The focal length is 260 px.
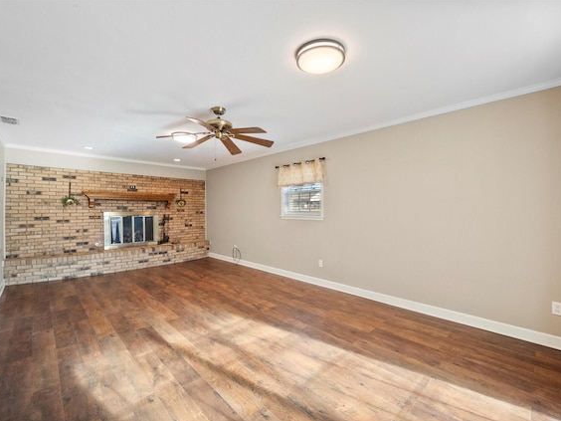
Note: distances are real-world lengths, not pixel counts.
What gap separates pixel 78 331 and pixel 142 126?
260 cm

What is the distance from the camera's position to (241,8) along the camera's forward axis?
4.93 ft

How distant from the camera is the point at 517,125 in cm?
260

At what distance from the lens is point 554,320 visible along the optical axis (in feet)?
7.93

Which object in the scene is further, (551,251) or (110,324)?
(110,324)

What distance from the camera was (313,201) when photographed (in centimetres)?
448

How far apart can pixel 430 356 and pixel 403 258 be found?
4.31 feet

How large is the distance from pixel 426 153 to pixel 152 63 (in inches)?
122

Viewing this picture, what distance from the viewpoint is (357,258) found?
3843 millimetres

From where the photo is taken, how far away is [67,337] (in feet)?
8.45

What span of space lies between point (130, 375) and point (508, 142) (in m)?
4.09

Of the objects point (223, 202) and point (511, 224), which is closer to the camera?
point (511, 224)

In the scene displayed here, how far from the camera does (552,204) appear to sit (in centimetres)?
242

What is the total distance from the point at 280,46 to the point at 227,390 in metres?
2.51

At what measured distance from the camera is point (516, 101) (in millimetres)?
2602

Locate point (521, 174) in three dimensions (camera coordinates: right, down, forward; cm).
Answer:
(241, -36, 257)

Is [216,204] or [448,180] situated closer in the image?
[448,180]

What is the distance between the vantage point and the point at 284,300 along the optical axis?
145 inches

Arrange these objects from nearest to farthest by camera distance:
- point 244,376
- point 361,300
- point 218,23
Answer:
point 218,23 → point 244,376 → point 361,300

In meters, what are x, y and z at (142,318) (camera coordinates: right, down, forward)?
(-1.64, 1.29, 3.03)

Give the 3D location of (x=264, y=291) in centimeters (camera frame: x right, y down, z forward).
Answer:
(-26, 127, 405)

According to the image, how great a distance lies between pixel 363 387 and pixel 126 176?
19.5ft

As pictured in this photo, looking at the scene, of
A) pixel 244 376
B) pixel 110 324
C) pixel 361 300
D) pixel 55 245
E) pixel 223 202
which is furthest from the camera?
pixel 223 202
